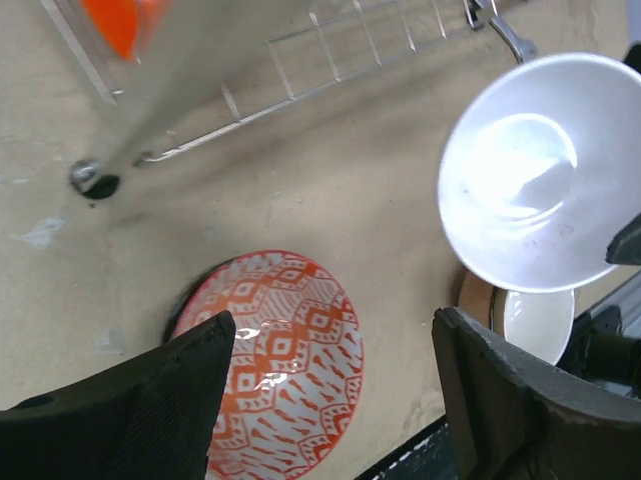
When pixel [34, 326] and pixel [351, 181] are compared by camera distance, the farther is pixel [351, 181].
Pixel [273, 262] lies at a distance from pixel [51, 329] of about 12.4 centimetres.
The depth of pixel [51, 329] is 24.4 centimetres.
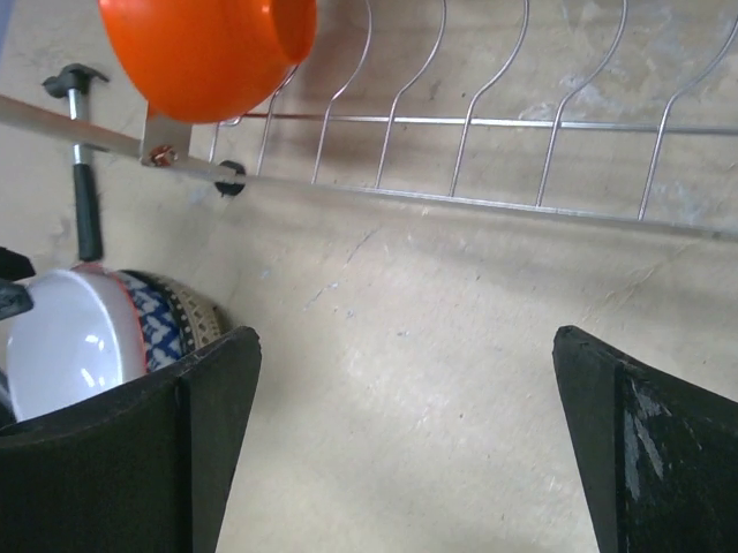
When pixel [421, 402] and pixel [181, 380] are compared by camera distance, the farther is pixel [421, 402].
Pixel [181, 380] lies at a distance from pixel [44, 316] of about 25.4 centimetres.
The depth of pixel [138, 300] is 27.6 centimetres.
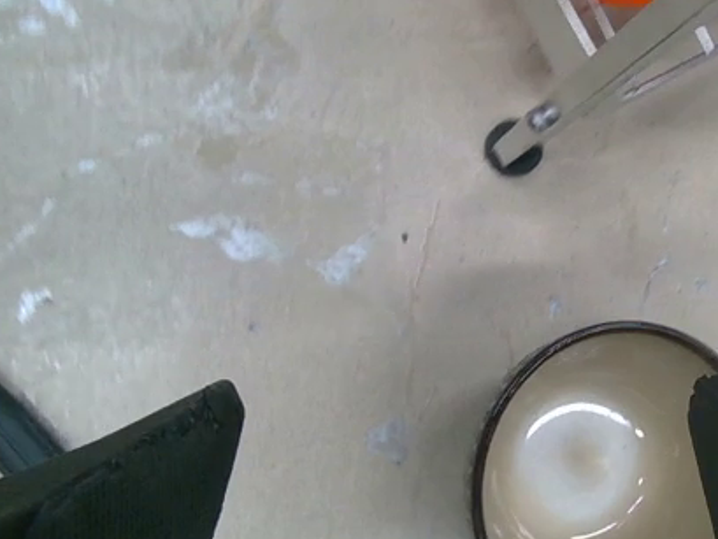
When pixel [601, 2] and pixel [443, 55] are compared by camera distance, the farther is pixel [443, 55].
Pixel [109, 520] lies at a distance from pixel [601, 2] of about 22.9 centimetres.
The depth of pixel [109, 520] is 10.8 centimetres.
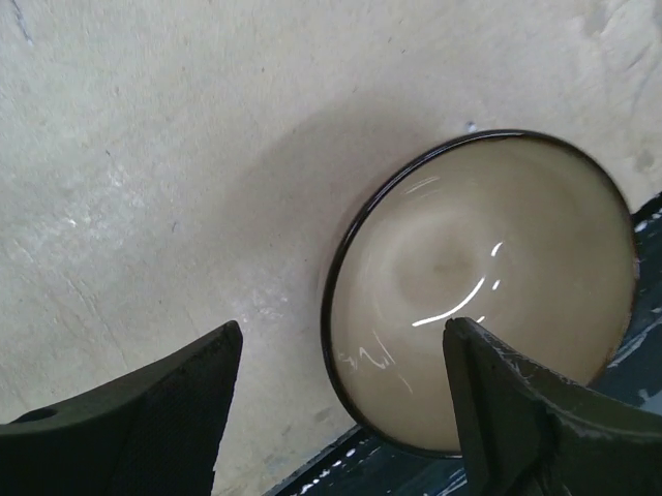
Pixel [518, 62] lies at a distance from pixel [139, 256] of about 19.1 centimetres.
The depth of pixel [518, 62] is 20.0 centimetres.
